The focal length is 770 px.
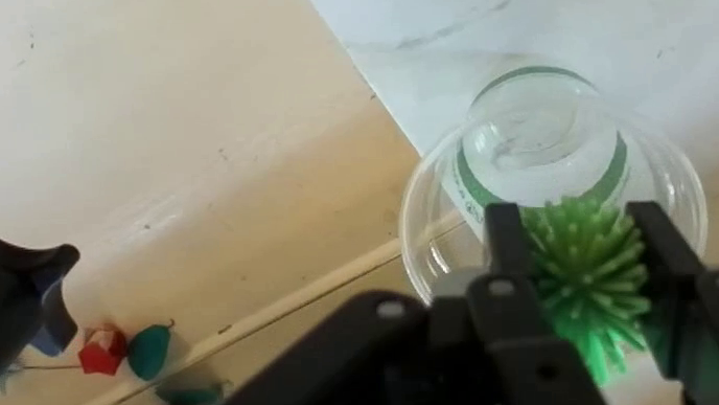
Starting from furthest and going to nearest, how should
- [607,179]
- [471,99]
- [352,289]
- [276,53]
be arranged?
[352,289] > [276,53] > [471,99] > [607,179]

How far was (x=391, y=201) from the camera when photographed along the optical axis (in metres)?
0.618

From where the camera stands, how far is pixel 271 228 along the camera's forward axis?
648 mm

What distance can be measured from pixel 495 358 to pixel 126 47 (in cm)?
54.1

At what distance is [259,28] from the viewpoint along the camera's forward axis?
567 millimetres

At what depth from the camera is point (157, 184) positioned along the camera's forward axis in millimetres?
646

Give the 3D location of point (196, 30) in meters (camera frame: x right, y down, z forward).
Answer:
(-0.119, -0.127, 0.574)

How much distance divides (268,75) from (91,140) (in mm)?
159

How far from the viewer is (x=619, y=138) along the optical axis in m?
0.301

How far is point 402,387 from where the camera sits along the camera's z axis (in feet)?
0.380

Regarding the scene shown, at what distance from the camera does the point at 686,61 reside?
0.310m

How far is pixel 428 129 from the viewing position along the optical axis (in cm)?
34.6

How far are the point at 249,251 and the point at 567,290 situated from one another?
53.8cm

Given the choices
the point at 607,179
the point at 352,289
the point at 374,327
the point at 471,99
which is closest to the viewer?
the point at 374,327

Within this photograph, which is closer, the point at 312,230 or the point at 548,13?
the point at 548,13

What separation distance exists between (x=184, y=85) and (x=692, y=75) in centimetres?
39.7

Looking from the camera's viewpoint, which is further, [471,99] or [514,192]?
[471,99]

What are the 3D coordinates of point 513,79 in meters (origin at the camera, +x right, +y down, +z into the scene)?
(0.066, -0.053, 0.321)

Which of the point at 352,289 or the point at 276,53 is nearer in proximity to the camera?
the point at 276,53

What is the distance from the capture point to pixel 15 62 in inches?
23.98

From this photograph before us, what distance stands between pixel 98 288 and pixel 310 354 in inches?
25.18

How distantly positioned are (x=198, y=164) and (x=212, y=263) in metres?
0.093

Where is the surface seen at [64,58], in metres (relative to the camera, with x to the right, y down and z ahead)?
(-0.222, -0.110, 0.601)
